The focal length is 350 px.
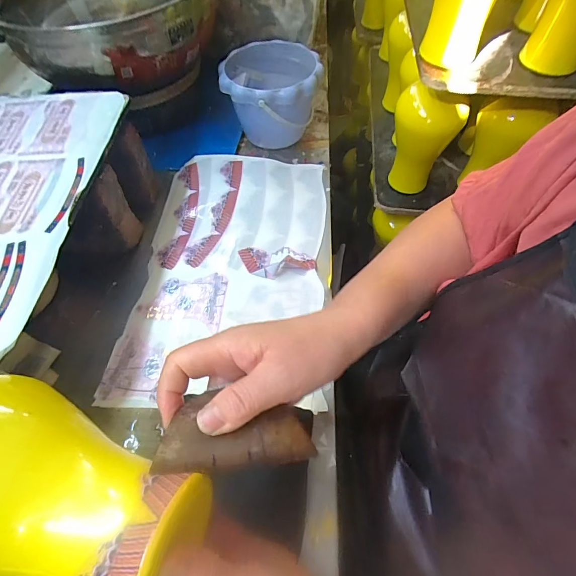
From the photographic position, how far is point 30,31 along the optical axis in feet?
1.416

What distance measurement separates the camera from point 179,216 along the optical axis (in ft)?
1.742

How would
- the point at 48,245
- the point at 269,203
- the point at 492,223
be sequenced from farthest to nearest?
the point at 269,203
the point at 48,245
the point at 492,223

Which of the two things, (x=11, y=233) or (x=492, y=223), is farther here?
(x=11, y=233)

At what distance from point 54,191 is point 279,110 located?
317 millimetres

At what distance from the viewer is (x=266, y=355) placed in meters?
0.219

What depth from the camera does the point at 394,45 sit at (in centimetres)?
70.1

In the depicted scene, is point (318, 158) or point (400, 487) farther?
point (318, 158)

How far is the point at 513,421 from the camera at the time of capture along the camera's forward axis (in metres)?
0.185

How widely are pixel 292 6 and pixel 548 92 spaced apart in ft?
1.579

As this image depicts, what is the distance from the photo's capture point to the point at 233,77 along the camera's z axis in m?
0.582

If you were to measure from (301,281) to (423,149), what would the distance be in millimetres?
304

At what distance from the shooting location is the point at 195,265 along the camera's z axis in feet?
1.577

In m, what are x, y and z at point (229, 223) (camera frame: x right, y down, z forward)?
(-0.087, -0.094, 0.520)

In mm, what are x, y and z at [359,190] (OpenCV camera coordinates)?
(221, -300, 1088)

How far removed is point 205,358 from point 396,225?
0.579 metres

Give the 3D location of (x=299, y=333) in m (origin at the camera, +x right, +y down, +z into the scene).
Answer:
(0.007, 0.030, 0.230)

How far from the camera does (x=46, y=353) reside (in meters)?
0.400

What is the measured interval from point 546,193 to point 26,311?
1.318 feet

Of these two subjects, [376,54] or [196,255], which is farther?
[376,54]

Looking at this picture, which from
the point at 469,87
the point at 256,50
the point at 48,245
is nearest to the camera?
the point at 48,245

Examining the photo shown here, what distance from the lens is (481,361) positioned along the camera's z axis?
212mm

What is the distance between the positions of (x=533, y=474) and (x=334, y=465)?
220 mm
